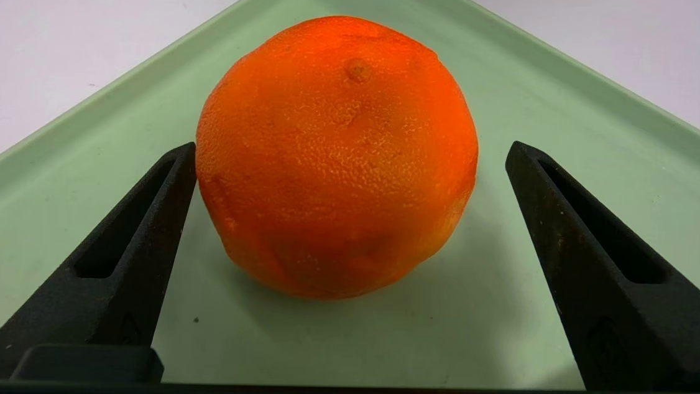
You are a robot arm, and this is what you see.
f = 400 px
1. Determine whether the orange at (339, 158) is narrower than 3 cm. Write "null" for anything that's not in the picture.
No.
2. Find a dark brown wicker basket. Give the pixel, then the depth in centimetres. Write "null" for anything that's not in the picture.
null
